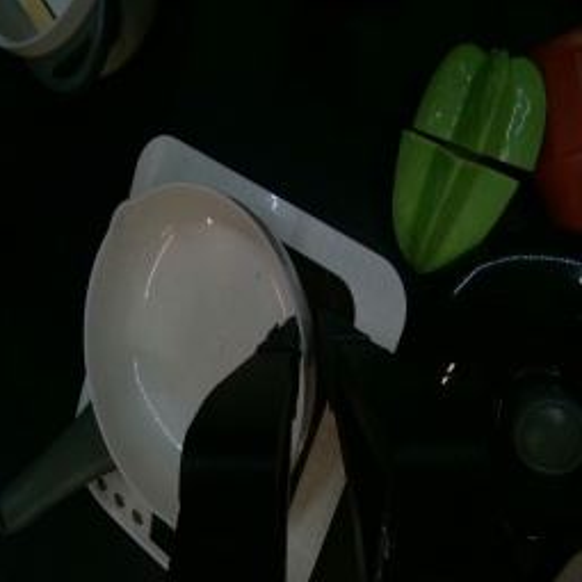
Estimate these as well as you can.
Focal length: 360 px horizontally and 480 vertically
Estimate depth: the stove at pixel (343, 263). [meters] The camera is 0.16 m from the stove at pixel (343, 263).
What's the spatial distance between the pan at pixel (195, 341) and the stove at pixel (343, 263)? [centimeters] 8 cm
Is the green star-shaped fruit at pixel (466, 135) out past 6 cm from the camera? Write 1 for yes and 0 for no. 1
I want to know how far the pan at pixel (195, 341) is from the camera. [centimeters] Close to 17 cm.
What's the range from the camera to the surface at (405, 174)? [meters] Roughly 0.16 m from the viewpoint.
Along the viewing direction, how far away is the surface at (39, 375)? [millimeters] Looks like 260 mm.
